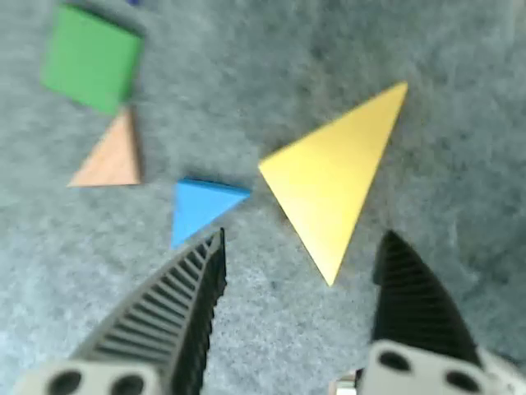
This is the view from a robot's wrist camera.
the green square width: 3.3 cm
